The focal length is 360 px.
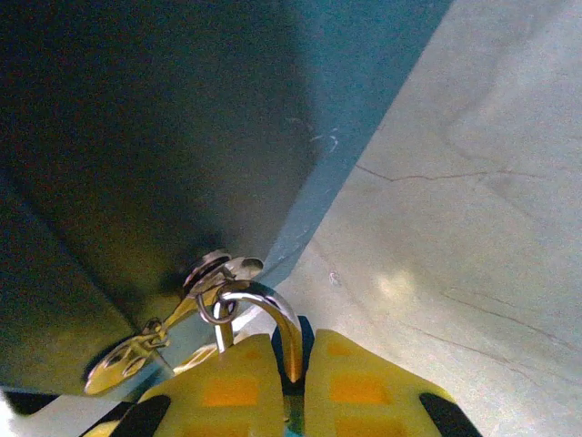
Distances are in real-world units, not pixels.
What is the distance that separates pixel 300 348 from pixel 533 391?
0.055 metres

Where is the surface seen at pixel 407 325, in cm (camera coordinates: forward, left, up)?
(10.7, -3.6, -3.2)

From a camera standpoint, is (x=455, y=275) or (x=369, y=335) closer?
(x=455, y=275)

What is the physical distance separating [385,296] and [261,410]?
2.39 inches

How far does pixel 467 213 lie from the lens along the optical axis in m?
0.070

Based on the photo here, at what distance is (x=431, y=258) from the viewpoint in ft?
0.276

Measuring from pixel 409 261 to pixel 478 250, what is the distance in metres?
0.021

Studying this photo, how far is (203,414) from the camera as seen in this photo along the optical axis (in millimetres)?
58

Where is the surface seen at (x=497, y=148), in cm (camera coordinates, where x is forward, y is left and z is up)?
(5.8, -3.5, 1.2)

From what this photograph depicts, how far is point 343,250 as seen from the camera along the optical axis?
0.370 ft

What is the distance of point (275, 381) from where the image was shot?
67 mm

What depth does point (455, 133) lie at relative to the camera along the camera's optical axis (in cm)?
6.3

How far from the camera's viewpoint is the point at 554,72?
47 mm

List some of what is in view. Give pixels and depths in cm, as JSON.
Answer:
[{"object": "key", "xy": [221, 266], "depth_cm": 7.2}]

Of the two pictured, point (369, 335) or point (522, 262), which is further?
point (369, 335)

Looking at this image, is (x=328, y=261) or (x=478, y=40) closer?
(x=478, y=40)

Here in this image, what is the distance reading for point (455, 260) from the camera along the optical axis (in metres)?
0.079
